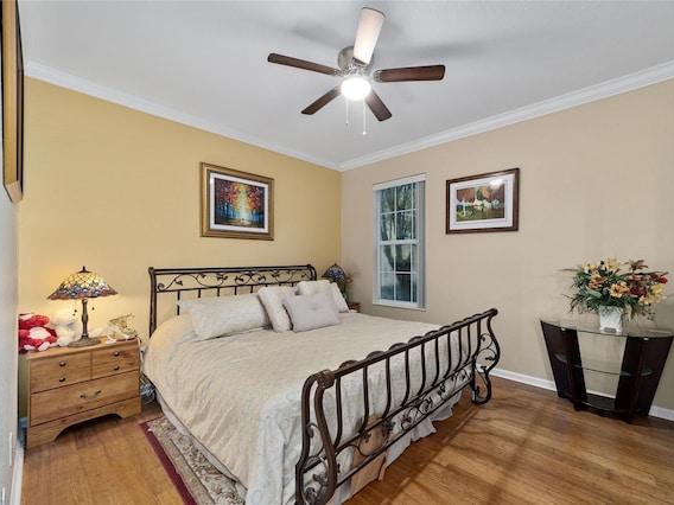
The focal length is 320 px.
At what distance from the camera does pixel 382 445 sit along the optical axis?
5.89 ft

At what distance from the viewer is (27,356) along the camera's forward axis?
2232 mm

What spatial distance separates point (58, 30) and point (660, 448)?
189 inches

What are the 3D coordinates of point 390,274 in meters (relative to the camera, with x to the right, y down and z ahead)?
(0.76, 0.31, 4.38)

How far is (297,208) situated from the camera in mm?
4309

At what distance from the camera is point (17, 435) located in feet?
6.89

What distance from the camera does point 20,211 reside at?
2450 mm

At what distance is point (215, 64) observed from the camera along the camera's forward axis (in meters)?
2.45

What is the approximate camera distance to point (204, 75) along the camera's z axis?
2.59m

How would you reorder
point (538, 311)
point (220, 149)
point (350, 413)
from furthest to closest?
point (220, 149), point (538, 311), point (350, 413)

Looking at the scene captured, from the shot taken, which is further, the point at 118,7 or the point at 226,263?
the point at 226,263

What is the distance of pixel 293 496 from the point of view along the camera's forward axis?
4.66ft

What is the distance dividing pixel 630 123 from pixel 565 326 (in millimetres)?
1780

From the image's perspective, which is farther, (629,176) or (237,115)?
(237,115)

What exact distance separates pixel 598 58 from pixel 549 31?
61 centimetres

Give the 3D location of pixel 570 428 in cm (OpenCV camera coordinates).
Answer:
(173, 131, 225)

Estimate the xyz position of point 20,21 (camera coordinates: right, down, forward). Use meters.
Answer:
(-1.94, -1.42, 2.06)

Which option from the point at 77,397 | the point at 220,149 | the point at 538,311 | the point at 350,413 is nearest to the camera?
the point at 350,413

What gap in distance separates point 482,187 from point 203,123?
3.05m

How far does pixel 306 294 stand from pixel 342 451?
5.94 feet

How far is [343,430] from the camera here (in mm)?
1598

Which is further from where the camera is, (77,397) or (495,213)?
(495,213)

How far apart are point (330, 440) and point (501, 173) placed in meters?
3.04
